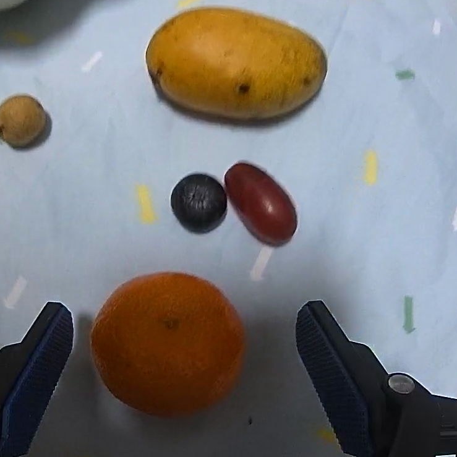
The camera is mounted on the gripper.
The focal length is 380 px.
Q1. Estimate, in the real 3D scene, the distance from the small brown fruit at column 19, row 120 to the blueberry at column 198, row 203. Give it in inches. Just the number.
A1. 3.2

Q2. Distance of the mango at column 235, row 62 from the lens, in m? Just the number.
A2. 0.132

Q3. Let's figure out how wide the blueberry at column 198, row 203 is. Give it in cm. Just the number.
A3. 2.1

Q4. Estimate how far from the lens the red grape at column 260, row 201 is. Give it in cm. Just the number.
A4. 13.3

